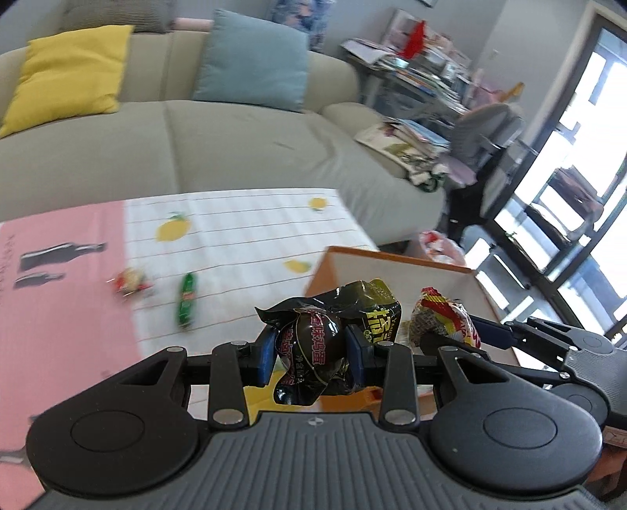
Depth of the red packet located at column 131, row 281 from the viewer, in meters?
0.340 m
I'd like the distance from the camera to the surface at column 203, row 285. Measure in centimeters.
40.9 cm
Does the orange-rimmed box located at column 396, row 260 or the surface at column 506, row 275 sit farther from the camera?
The surface at column 506, row 275
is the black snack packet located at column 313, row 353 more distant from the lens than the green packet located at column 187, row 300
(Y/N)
N
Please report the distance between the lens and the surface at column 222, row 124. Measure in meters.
0.789 m
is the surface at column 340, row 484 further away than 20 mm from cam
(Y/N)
Y
